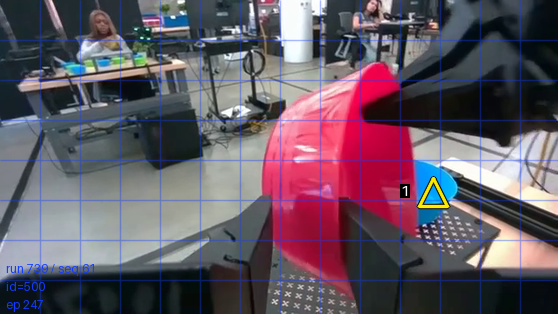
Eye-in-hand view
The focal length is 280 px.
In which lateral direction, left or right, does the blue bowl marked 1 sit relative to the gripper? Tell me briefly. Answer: right
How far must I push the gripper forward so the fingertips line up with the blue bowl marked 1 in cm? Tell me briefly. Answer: About 27.7cm.
